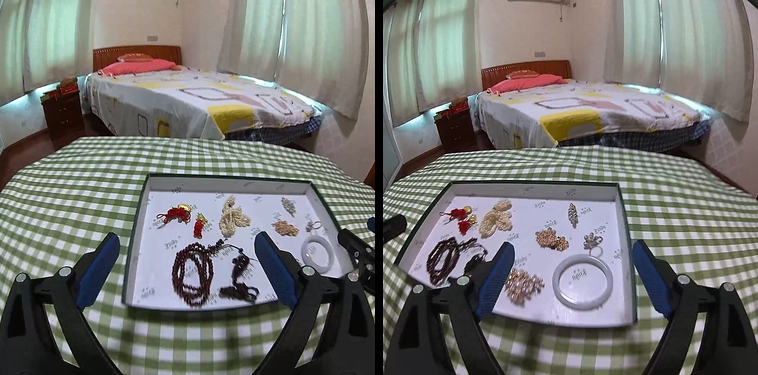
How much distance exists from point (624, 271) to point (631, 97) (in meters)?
1.094

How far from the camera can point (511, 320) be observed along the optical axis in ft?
0.478

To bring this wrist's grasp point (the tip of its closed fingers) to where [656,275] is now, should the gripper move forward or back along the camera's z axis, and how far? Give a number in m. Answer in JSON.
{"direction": "back", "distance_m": 0.050}

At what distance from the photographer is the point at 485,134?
2174 millimetres

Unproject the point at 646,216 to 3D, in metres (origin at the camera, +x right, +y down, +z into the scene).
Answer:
(0.126, 0.046, 0.268)

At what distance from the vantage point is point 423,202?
315 mm

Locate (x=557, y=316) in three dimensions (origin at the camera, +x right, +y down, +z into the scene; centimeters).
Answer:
(-1.5, 13.7, 15.1)

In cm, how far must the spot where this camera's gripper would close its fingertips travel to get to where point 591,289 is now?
8.9

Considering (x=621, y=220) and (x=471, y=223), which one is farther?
(x=471, y=223)

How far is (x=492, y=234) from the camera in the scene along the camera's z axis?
0.244m

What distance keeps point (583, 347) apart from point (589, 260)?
108 mm

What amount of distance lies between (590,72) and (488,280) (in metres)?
2.700

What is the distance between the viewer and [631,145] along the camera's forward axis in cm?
73.8

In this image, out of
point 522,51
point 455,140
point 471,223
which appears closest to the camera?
point 471,223

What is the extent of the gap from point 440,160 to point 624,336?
74.2cm

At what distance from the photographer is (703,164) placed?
1305mm

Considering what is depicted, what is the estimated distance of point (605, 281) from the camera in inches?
7.24

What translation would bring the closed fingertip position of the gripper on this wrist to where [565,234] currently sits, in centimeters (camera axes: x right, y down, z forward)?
(-0.9, 2.2, 11.7)

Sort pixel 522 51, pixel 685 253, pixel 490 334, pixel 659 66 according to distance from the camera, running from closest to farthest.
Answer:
pixel 490 334 → pixel 685 253 → pixel 659 66 → pixel 522 51

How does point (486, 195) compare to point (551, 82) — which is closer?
point (486, 195)

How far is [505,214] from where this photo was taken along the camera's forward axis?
0.272m

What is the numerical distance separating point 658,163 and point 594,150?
0.608 feet

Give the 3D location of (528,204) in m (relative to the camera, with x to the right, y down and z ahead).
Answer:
(-0.072, 0.028, 0.297)

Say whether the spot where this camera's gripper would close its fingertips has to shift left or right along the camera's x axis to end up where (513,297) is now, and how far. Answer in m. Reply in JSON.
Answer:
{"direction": "left", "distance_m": 0.069}

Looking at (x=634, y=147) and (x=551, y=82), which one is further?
(x=551, y=82)

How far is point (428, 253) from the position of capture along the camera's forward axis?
205 mm

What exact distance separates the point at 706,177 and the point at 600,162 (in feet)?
1.042
